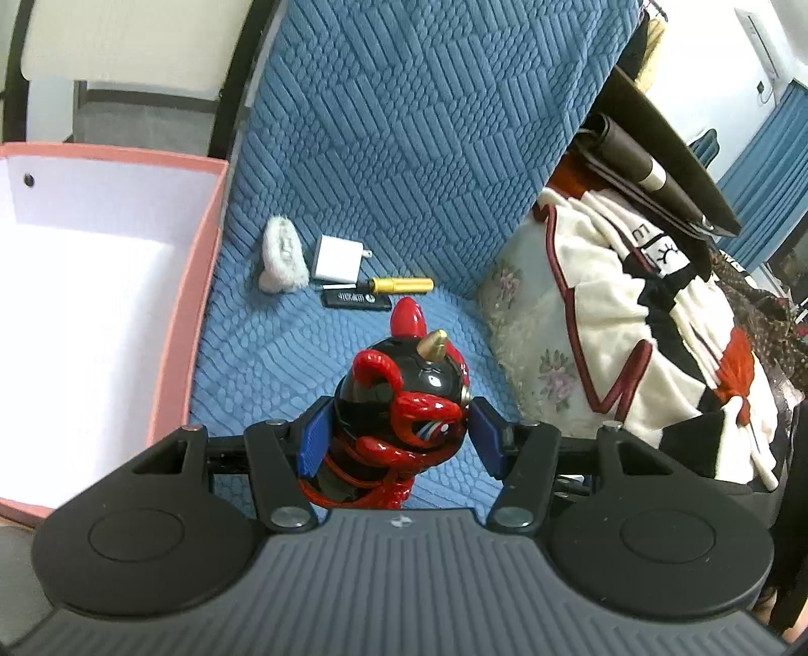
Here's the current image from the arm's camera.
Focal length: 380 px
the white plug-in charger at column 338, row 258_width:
5.8 cm.
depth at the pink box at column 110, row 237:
34.5 cm.
